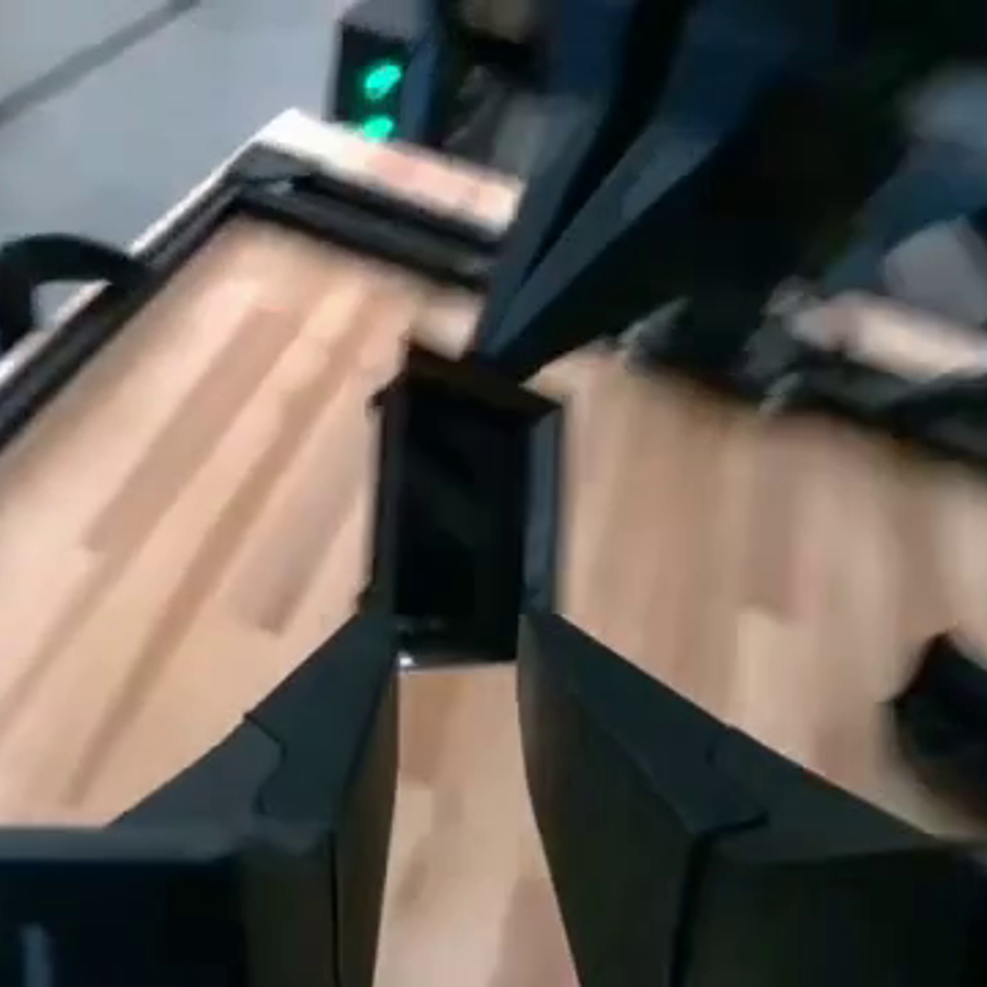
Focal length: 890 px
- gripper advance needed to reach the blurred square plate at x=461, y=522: 0.061 m
